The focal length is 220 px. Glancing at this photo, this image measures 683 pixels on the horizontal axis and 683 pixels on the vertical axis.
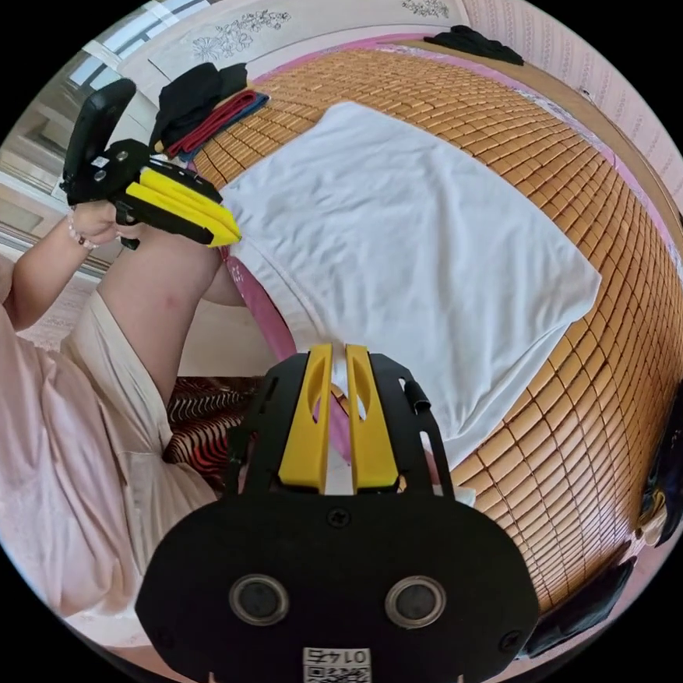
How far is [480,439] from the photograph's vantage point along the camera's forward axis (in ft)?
0.479

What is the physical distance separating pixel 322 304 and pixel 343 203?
12.1cm

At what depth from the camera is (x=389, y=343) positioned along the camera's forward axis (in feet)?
0.589

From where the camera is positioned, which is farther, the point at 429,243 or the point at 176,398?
the point at 176,398

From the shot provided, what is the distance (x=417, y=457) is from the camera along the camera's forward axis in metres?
0.062

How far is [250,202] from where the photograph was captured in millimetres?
244

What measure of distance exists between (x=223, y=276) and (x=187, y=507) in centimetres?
37.5

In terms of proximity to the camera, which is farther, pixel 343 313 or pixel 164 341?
pixel 164 341

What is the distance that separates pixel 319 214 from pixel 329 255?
0.186 ft

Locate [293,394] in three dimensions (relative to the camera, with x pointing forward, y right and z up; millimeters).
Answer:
(85, -19, -21)

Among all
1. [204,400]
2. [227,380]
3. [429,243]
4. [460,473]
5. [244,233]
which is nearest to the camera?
[460,473]

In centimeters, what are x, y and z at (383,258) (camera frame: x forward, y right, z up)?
(19.5, 4.0, 7.7)

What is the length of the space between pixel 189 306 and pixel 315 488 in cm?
34.6

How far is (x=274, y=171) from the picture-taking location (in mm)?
243

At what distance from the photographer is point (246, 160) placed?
0.909ft

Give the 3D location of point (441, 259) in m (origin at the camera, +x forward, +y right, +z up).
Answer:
(0.182, 0.093, 0.076)

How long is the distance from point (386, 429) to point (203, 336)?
1138 millimetres

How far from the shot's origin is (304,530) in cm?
4.0

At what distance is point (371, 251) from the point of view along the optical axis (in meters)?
0.198

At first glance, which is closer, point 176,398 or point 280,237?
point 280,237

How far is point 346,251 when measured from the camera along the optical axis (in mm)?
204

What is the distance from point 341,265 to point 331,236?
0.037m

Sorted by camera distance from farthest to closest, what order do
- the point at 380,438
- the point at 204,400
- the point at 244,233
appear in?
the point at 204,400 > the point at 244,233 > the point at 380,438
